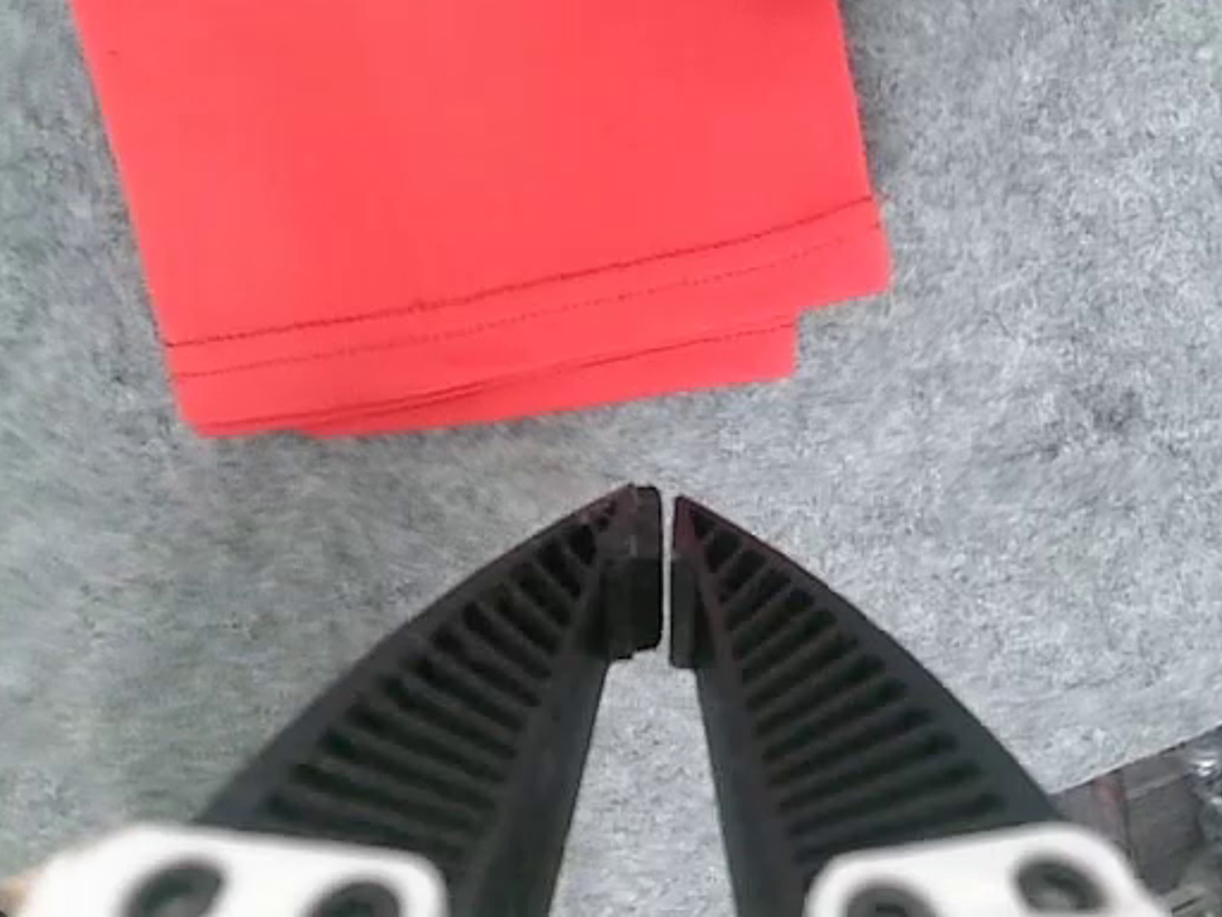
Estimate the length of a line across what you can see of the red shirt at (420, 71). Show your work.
Real span ≈ 14.8 cm
Endpoints: (106, 120), (839, 6)
Span in pixels = sqrt((839 - 106)^2 + (120 - 6)^2) = 742 px
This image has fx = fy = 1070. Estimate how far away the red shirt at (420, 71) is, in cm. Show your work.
Depth = focal length * real span / span in pixels = 1070 * 14.8 / 742 = 21.3 cm
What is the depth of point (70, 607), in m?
0.253
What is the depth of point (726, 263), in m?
0.225
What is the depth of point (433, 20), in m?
0.213
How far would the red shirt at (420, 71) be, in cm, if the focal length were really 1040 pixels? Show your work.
Depth = focal length * real span / span in pixels = 1040 * 14.8 / 742 = 20.7 cm
